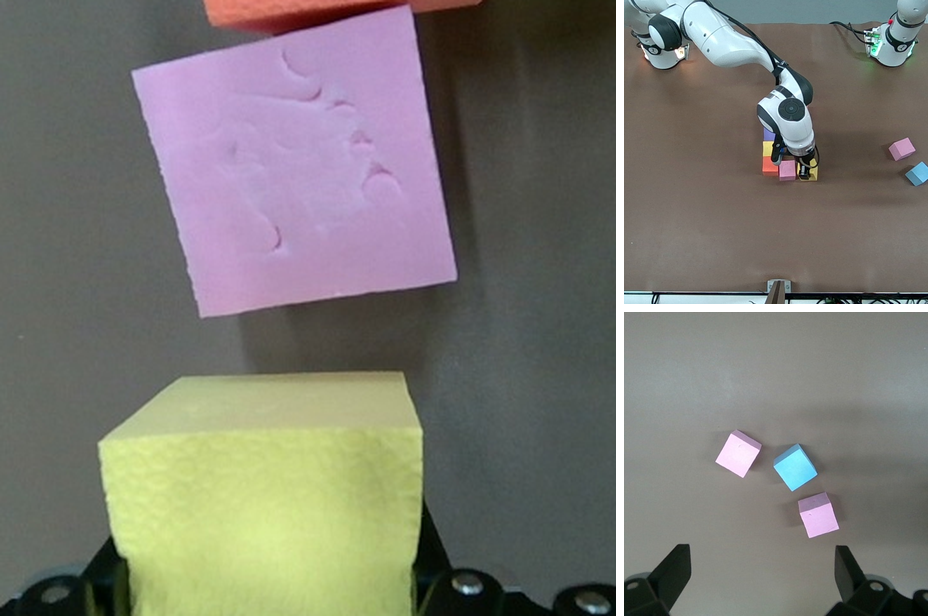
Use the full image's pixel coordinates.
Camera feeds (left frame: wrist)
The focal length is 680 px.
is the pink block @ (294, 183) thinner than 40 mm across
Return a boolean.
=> false
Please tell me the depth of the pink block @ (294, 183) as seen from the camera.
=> 152 mm
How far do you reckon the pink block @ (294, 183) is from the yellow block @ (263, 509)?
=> 70 mm
